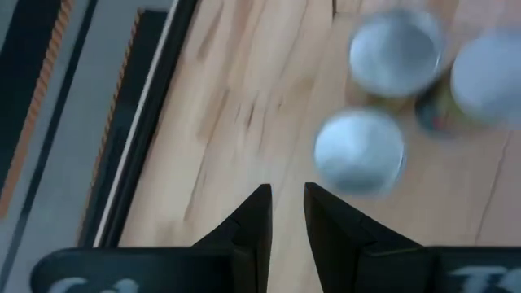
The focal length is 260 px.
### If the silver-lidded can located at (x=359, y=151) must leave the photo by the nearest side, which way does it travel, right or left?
Right.

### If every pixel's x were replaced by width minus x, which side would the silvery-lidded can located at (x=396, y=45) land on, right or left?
Left.

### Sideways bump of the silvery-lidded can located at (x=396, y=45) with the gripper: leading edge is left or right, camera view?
Right.

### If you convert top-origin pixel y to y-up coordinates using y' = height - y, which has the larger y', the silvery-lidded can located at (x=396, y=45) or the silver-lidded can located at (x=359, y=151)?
The silvery-lidded can.

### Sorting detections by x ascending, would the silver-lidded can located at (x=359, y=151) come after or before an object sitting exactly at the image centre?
After.

